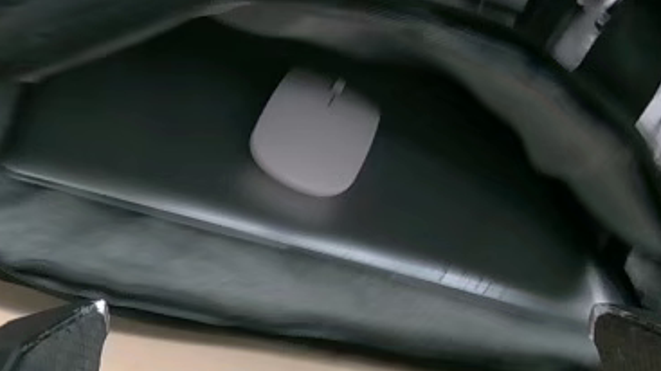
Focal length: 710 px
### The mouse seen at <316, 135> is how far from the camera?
34.2cm

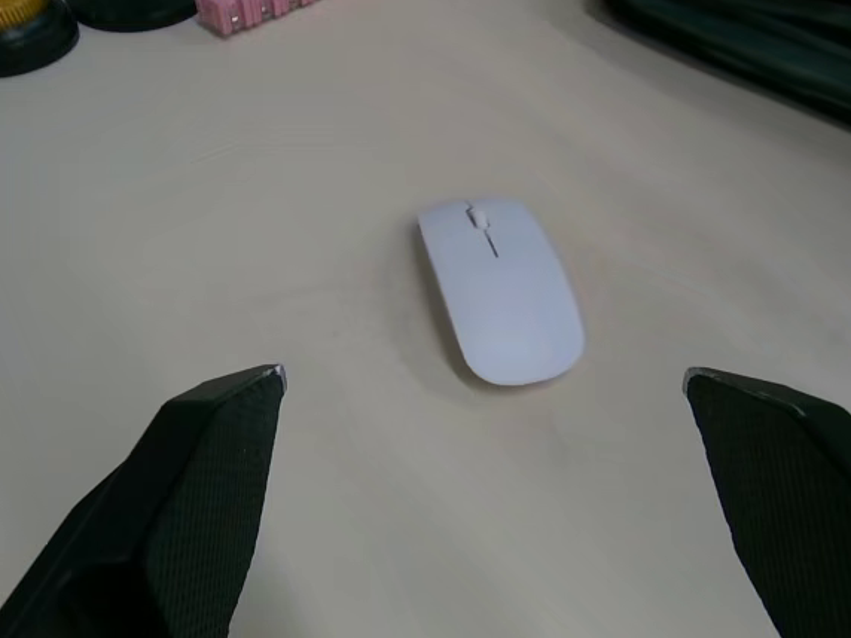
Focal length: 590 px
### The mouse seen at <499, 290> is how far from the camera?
26.0cm

